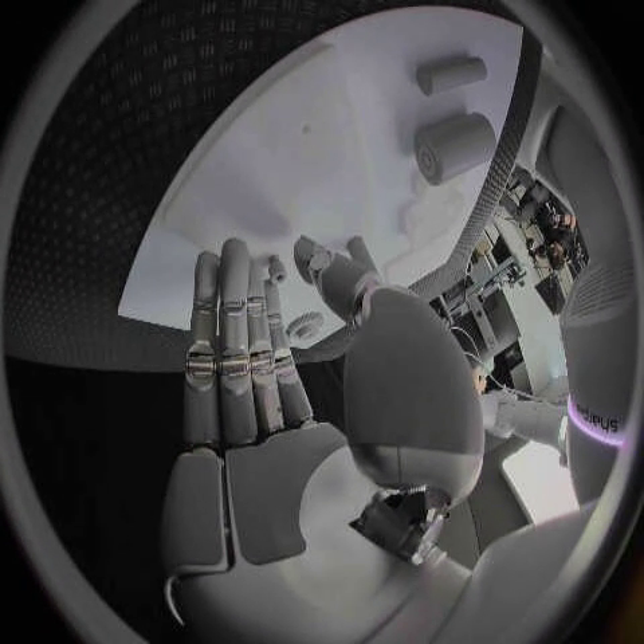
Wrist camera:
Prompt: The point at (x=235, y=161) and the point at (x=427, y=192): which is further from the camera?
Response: the point at (x=427, y=192)

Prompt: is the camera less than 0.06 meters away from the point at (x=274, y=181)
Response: nope

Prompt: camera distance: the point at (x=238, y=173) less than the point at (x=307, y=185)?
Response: yep

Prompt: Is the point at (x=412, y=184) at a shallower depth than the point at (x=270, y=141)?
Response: nope

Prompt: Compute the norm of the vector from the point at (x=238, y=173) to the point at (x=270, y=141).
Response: 0.023 meters

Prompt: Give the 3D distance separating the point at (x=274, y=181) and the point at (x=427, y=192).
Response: 0.148 meters

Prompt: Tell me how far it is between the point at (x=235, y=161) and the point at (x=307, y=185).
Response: 0.048 meters

